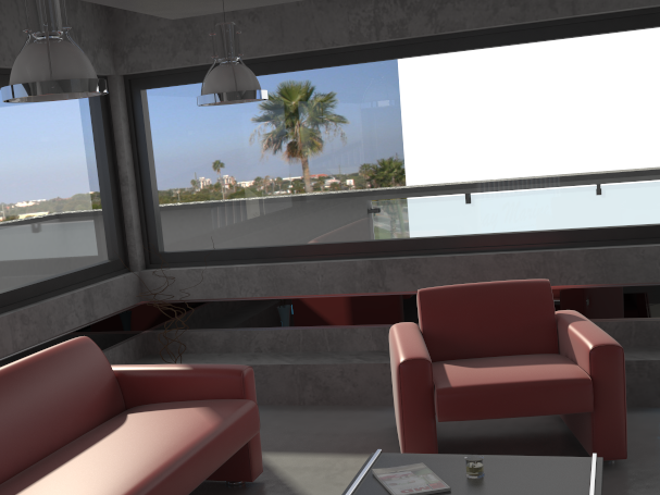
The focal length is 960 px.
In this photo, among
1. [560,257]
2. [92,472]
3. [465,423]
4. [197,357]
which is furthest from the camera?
[197,357]

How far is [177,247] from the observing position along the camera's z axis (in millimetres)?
7531

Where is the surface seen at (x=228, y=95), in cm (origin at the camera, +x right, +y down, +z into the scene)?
(-54, -80, 513)

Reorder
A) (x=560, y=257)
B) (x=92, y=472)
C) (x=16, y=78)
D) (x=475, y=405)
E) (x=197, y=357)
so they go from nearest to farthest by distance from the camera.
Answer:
(x=16, y=78) → (x=92, y=472) → (x=475, y=405) → (x=560, y=257) → (x=197, y=357)

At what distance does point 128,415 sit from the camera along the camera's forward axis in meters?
5.04

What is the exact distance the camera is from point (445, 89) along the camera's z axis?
6814 millimetres

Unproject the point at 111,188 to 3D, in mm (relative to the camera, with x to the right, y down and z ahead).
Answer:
(-1662, -446, 7296)

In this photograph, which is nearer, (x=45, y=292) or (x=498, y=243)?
(x=45, y=292)

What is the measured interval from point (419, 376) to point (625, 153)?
246 cm

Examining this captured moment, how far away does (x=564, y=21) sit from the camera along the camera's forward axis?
21.2 ft

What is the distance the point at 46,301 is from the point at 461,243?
9.44ft

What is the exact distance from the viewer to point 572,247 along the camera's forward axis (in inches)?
261

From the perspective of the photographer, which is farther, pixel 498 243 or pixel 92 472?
pixel 498 243

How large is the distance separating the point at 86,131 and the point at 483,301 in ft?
10.6

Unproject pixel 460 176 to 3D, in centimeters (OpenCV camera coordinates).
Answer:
(91, -49, 686)

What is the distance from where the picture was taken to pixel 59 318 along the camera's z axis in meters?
6.32

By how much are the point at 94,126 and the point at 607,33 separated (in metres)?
3.66

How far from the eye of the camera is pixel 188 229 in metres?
7.48

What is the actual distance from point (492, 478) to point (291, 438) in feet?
7.60

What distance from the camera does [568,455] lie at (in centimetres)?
535

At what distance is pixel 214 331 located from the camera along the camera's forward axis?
733 cm

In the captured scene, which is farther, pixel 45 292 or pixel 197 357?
pixel 197 357

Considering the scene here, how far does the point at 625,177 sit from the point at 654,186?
186 millimetres
